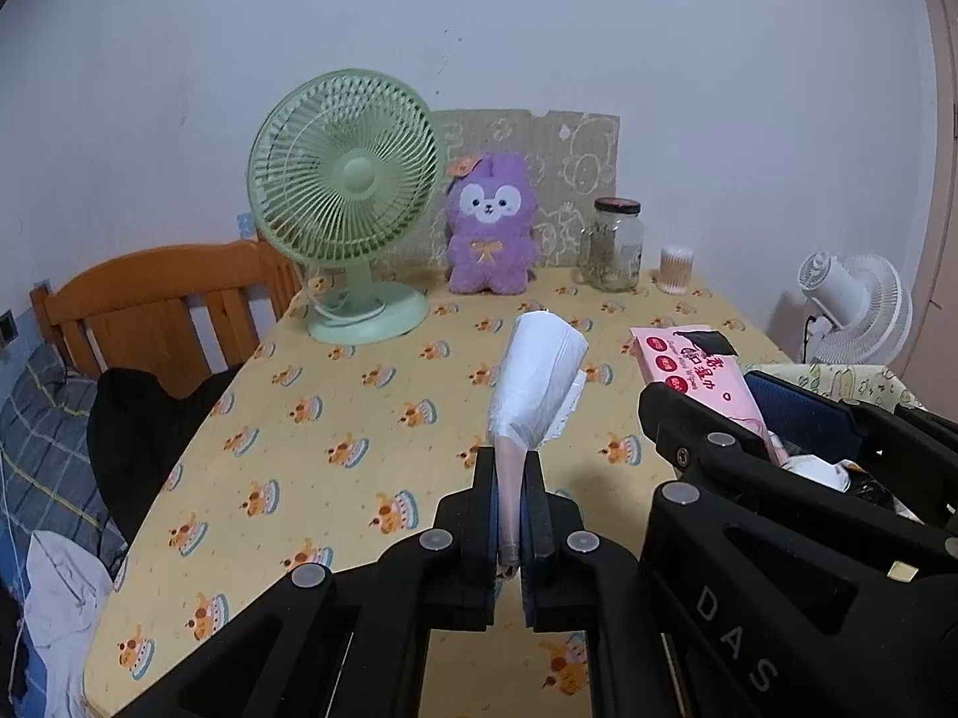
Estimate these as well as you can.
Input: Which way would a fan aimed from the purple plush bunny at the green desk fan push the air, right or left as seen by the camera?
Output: left
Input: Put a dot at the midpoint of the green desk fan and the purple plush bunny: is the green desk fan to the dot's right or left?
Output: left
